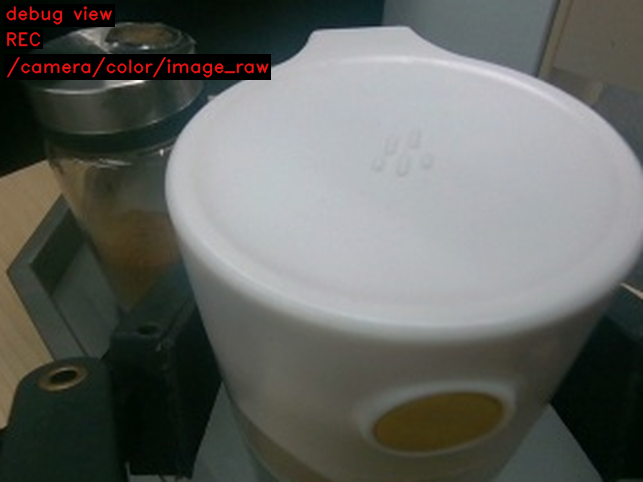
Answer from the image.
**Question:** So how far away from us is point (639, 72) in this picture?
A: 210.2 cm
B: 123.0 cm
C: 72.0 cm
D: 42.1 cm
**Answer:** B

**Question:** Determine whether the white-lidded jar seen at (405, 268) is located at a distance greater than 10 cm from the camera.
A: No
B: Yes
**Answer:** A

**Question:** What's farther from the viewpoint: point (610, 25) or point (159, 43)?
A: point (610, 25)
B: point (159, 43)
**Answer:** A

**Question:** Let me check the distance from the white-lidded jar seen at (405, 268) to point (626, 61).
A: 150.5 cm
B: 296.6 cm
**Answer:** A

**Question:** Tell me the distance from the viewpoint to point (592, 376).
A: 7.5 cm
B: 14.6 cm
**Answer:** A

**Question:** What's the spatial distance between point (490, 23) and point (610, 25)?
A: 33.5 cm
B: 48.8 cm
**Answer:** A

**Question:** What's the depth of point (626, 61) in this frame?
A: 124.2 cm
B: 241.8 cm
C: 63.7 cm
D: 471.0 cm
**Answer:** A

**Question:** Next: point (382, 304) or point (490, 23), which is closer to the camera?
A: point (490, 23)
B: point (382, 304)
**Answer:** B

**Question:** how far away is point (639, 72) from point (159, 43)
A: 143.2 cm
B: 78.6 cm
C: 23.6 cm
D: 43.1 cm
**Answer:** A

